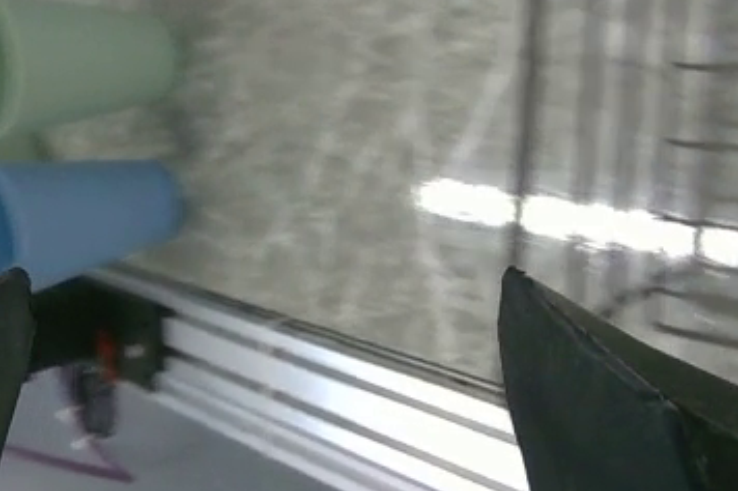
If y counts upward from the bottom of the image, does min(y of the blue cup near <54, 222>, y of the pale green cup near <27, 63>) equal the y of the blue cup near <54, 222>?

yes

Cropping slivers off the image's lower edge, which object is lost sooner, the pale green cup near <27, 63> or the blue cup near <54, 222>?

the blue cup

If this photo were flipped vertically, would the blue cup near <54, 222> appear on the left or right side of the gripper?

left

